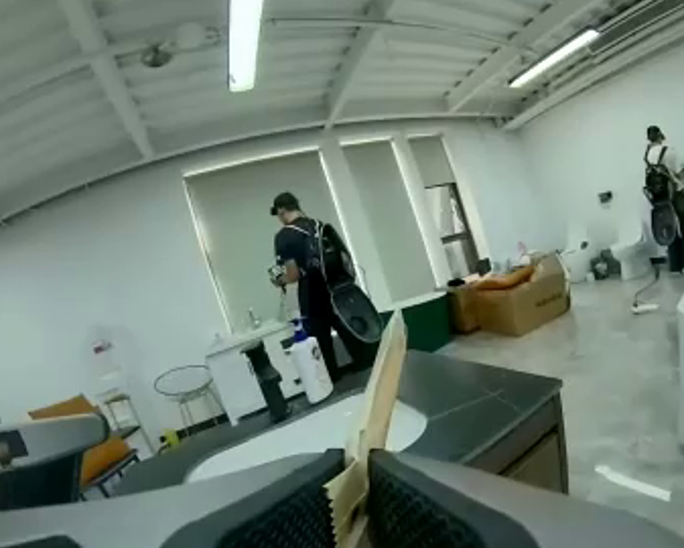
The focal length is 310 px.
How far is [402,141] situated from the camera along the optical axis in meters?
3.937

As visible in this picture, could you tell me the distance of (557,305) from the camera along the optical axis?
2.637m

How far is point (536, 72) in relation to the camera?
2.777 metres

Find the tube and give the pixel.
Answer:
[376, 390]

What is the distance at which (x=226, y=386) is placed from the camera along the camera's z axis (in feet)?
8.143

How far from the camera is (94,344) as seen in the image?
7.929ft

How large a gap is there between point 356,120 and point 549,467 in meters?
3.843

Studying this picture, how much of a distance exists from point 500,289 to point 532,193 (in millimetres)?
2717

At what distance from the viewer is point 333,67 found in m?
2.741

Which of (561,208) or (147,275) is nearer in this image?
(147,275)

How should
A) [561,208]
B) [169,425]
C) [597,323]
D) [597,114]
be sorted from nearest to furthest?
[597,323] < [169,425] < [597,114] < [561,208]

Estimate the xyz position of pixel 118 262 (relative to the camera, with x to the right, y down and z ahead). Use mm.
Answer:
(-2245, -148, 2738)

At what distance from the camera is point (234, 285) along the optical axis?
3.153 metres

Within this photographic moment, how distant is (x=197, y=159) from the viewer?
3146 millimetres

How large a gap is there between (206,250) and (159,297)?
675mm

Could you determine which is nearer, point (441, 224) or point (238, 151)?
point (238, 151)

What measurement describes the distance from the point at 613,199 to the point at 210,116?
5036mm

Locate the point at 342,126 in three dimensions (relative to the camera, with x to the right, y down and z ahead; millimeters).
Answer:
(-10, -1856, 3709)
